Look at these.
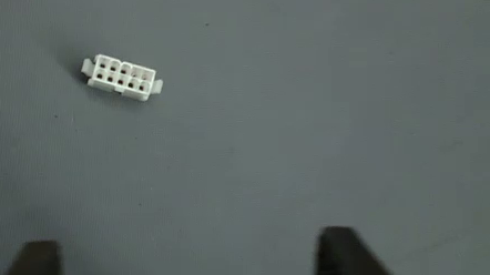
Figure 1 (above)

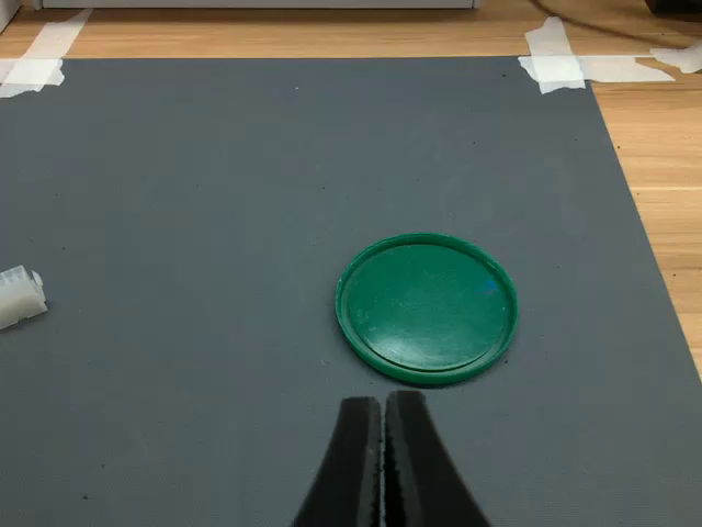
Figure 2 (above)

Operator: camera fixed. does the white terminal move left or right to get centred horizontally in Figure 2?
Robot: Right.
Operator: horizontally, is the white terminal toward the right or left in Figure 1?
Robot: Left.
